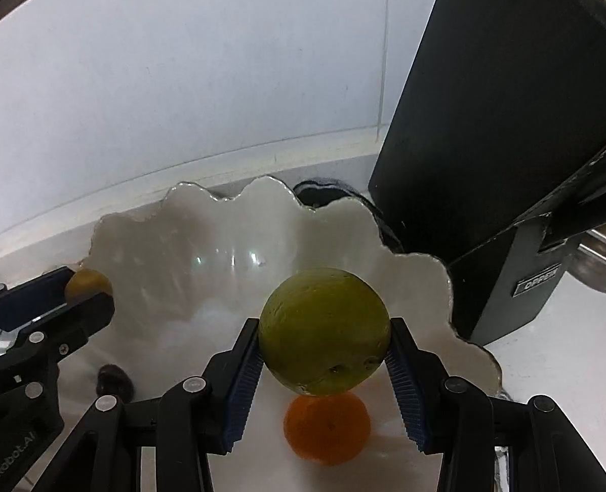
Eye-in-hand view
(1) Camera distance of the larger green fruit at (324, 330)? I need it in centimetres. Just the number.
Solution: 9.5
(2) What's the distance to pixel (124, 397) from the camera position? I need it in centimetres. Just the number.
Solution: 16.2
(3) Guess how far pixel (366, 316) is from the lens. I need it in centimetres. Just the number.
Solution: 9.6
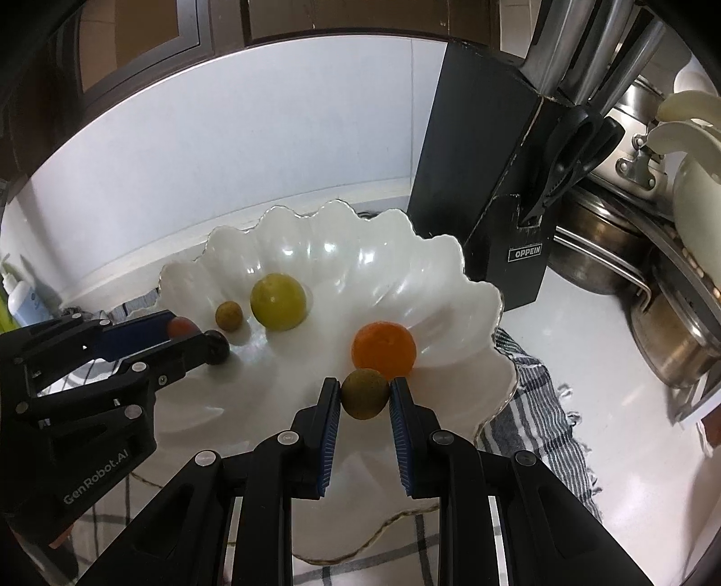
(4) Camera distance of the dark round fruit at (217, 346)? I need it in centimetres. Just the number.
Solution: 20.3
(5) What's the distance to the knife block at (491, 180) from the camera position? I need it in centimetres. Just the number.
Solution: 15.5
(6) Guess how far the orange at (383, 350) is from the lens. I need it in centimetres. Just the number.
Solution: 18.2
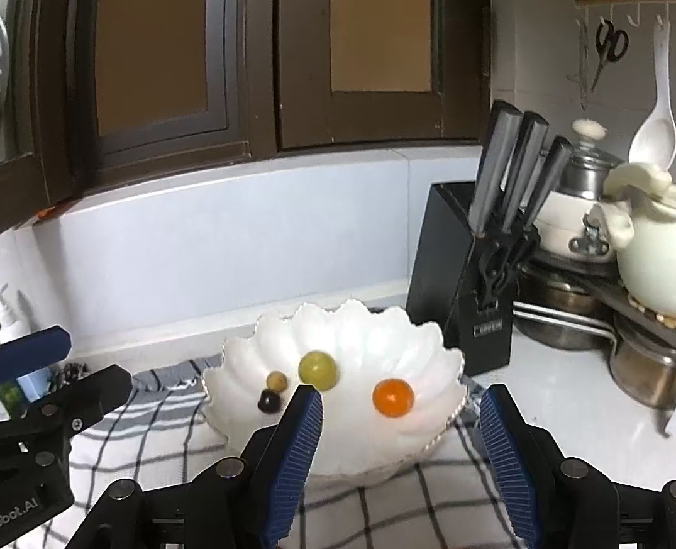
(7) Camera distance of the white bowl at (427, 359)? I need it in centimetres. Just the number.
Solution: 44.2
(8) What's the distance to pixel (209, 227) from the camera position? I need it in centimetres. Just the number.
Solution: 49.4
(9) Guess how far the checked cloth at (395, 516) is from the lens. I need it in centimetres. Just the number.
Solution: 29.6
